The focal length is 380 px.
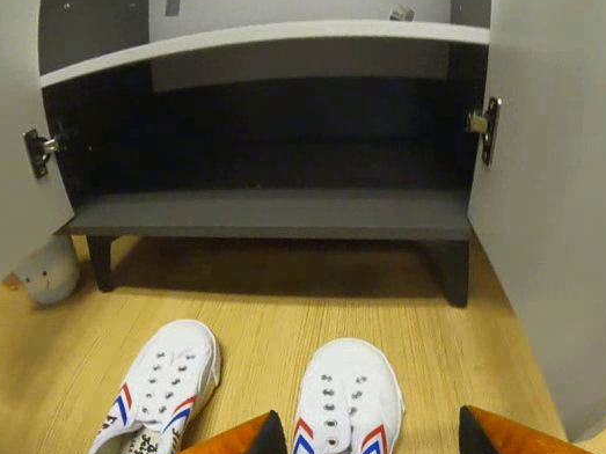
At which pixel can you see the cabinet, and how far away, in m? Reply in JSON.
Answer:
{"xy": [269, 211], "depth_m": 0.375}

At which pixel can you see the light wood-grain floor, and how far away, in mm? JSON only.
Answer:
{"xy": [431, 339], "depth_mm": 360}

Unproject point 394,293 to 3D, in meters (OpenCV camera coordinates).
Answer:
(0.111, 0.093, 0.435)

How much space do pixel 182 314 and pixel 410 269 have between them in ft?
0.998

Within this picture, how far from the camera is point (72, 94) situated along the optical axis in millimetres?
368

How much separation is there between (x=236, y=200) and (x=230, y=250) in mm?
166

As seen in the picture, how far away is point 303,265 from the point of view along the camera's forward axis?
1.656 ft

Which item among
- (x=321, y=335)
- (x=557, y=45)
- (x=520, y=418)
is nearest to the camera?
(x=557, y=45)

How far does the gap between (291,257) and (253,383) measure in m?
0.233

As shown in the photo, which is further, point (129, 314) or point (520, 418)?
point (129, 314)

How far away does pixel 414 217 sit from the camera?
0.346 metres

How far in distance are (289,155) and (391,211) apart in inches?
8.69

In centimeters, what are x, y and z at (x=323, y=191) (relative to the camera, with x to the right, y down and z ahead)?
(2.3, -4.5, 40.9)

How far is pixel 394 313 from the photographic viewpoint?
405 millimetres

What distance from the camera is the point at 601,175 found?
126 millimetres

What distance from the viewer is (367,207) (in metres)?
0.369

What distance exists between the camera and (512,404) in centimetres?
26.6

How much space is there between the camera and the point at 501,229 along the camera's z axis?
251 mm

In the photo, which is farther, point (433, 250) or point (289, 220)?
point (433, 250)
